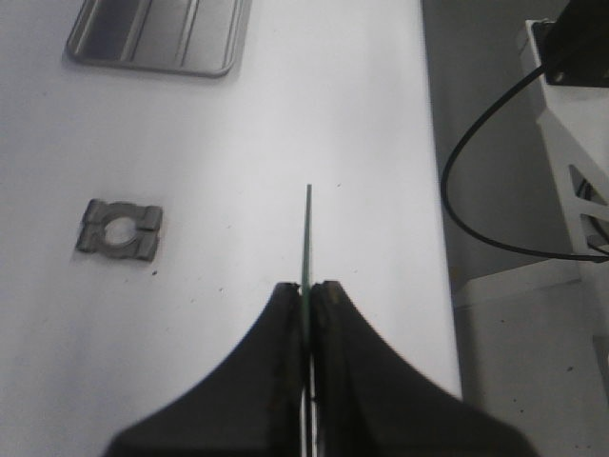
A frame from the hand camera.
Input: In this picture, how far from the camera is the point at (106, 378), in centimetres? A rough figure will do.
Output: Along the camera's viewing axis, the point at (106, 378) is 30 cm out.
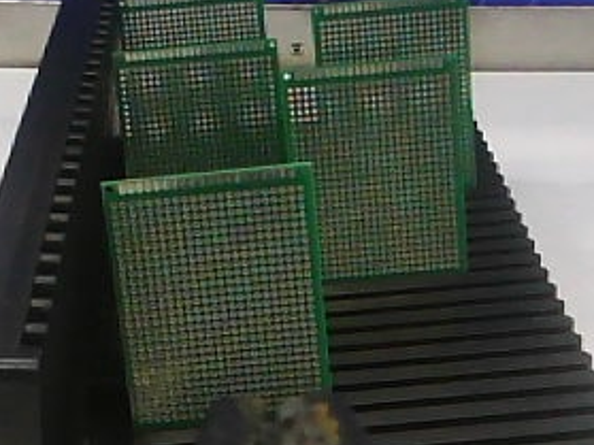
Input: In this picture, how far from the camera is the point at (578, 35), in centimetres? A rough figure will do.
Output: Along the camera's viewing axis, the point at (578, 35) is 59 cm out.
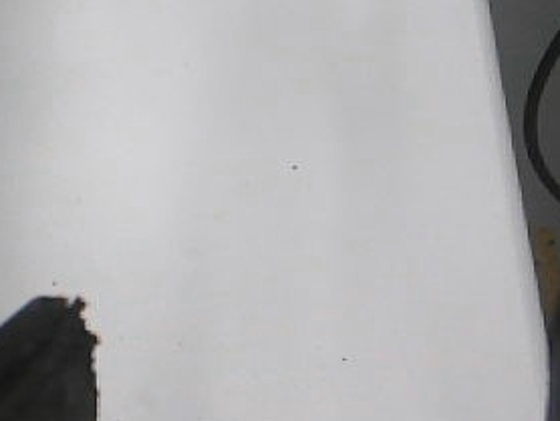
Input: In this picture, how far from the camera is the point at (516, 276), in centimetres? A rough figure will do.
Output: Along the camera's viewing axis, the point at (516, 276) is 35 cm out.
